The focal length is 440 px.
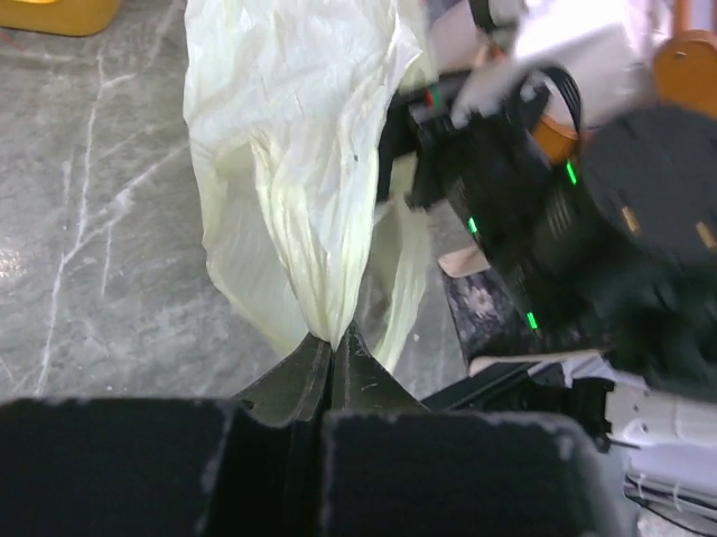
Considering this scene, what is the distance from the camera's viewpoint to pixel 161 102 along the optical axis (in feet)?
1.240

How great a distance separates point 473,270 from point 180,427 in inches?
21.14

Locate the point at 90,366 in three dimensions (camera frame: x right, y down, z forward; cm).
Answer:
(-20.1, 7.2, 32.6)

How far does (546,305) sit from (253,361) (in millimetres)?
279

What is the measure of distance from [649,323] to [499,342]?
1.248ft

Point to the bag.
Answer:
(303, 147)

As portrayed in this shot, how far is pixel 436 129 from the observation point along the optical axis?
0.212m

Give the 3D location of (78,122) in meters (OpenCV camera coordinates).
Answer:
(-0.217, -0.116, 0.339)

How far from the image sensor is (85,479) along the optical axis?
0.030 meters

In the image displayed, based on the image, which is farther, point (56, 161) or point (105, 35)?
point (105, 35)

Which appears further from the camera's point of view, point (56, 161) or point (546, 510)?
point (56, 161)

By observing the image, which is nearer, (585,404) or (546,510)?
(546,510)

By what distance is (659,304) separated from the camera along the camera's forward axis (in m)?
0.179

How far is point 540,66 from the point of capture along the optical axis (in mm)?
191

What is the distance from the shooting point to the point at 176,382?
362 millimetres

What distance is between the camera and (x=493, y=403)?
59.5cm

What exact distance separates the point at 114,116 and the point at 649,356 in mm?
400

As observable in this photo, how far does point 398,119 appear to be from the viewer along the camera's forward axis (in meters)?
0.217
